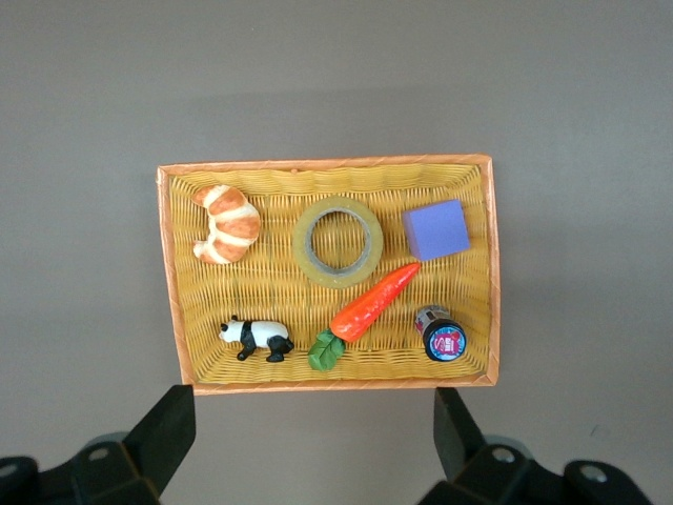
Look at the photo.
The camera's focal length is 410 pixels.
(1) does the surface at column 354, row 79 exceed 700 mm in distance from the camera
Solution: no
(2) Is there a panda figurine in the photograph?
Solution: Yes, there is.
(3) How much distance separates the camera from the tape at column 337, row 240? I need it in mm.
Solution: 547 mm or so.
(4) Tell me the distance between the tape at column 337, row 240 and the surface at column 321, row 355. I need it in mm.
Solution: That's roughly 151 mm.
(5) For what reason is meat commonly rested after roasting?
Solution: Resting allows the meat to retain more of its juices when it is carved.
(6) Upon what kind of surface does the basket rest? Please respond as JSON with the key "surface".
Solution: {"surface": "plain grey surface"}
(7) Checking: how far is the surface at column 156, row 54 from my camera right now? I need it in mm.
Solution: Looks like 520 mm.
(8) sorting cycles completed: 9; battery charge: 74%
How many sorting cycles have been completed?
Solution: 9 sorting cycles
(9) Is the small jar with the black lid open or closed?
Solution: Closed
